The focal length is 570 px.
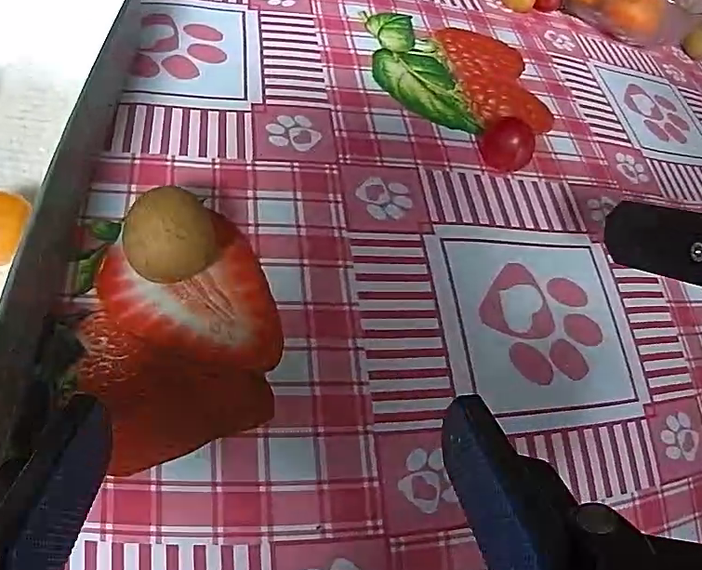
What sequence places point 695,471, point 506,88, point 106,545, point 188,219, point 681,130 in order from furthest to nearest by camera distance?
point 681,130, point 506,88, point 695,471, point 188,219, point 106,545

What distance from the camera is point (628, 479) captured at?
0.536 feet

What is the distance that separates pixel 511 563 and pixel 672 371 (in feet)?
0.475

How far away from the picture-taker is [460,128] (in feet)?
0.734

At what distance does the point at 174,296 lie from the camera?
15.8 centimetres

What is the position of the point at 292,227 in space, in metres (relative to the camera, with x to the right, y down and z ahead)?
(-0.018, -0.018, 0.180)

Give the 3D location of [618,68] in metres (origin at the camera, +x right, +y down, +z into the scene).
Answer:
(0.160, -0.122, 0.293)

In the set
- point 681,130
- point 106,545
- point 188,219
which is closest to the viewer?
point 106,545

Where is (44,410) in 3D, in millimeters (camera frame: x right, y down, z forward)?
(-78, 33, 130)

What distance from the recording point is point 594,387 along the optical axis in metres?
0.178

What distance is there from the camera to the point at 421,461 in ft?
0.497

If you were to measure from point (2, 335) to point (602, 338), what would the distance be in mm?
182

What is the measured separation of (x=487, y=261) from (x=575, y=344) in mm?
42

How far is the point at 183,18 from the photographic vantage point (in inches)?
8.74

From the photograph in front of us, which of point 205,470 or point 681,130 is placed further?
point 681,130

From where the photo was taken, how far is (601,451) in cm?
16.7

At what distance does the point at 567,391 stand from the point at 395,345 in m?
0.060

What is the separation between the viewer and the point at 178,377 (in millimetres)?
146

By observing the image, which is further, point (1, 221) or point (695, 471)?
point (695, 471)

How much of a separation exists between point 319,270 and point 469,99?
0.375 feet

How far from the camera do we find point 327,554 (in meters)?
0.133

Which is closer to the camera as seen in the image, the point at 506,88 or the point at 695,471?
the point at 695,471

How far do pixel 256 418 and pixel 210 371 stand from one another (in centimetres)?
1.8
